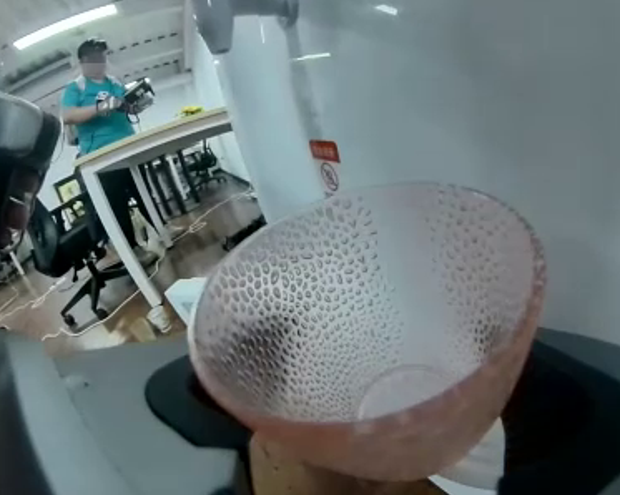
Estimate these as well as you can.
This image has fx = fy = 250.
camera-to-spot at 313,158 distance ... 16.4 centimeters.
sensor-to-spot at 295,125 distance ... 16.2 centimeters.
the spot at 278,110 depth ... 17.0 centimeters.
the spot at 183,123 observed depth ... 107.4 centimeters.
